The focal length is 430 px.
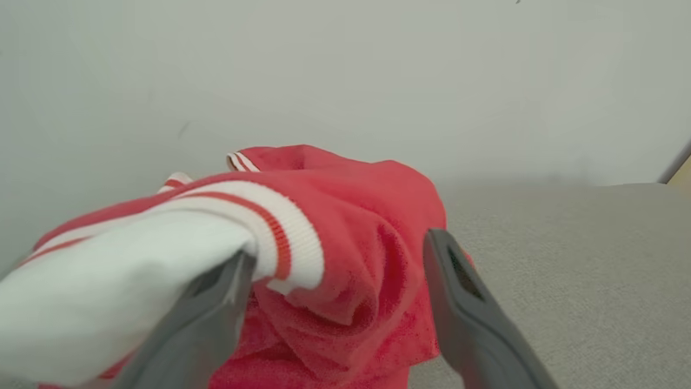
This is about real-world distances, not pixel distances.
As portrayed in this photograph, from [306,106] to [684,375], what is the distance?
1.285ft

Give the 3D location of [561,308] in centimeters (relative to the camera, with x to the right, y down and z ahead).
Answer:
(16.1, 8.5, 31.1)

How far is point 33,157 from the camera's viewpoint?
1.195ft

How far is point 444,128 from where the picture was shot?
0.542m

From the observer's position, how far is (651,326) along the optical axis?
1.034 feet

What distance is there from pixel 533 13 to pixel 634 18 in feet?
0.536

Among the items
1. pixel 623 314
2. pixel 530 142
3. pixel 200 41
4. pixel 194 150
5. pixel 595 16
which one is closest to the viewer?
pixel 623 314

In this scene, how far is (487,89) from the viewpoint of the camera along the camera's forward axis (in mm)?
525

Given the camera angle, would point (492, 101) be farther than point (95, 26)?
Yes

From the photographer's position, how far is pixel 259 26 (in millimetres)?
379

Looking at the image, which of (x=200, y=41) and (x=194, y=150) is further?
(x=194, y=150)

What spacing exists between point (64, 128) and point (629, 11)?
640mm

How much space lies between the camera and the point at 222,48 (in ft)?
1.233

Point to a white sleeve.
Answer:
(84,300)

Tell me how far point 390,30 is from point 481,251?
0.784 ft

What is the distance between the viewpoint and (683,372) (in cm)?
28.4

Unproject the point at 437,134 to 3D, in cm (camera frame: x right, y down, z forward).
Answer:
(11.7, -7.7, 54.5)

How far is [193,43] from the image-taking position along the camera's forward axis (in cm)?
36.3
